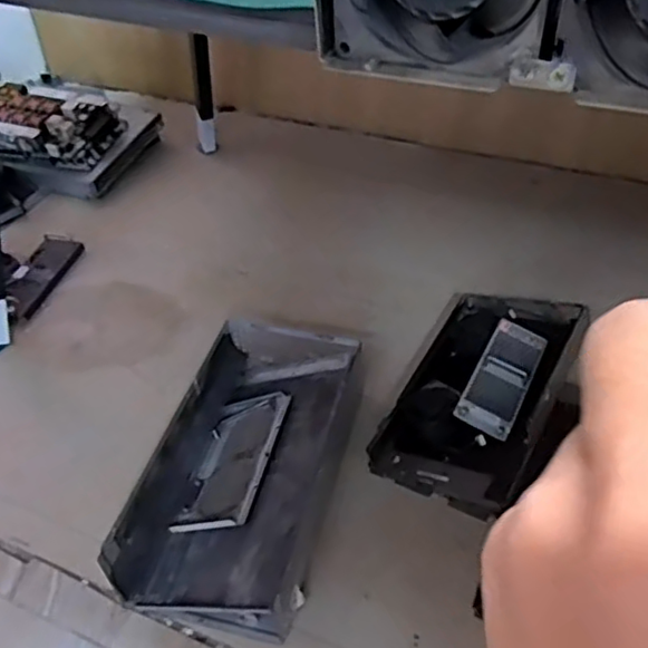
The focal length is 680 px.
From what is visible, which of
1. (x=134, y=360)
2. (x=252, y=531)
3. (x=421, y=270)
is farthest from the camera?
(x=421, y=270)

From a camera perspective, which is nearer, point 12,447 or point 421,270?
point 12,447

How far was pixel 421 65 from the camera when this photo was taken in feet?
0.88

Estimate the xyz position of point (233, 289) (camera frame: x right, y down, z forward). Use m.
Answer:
(-0.178, -0.068, 1.351)

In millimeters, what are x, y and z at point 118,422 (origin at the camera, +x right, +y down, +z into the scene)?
(-327, 156, 1084)

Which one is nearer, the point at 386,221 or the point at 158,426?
the point at 158,426

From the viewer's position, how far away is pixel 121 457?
1.03 meters

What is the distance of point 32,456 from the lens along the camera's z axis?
1047mm

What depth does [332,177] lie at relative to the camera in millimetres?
1385

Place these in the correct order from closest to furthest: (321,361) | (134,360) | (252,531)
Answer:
(252,531) < (321,361) < (134,360)

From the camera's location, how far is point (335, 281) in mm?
1331

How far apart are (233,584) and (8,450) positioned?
0.47 metres

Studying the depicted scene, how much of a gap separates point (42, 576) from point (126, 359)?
397 mm

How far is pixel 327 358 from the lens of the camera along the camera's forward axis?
1065mm

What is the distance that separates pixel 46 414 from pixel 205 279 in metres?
0.41

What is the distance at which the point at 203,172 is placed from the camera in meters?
1.68

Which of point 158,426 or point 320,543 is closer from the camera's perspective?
point 320,543

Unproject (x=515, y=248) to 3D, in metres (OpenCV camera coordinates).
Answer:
(0.364, -0.143, 1.300)

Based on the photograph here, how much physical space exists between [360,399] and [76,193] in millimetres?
892

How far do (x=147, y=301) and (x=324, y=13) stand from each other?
3.623 feet

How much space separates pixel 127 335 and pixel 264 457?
1.440ft

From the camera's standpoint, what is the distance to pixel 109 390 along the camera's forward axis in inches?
44.59

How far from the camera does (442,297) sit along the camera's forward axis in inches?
50.06
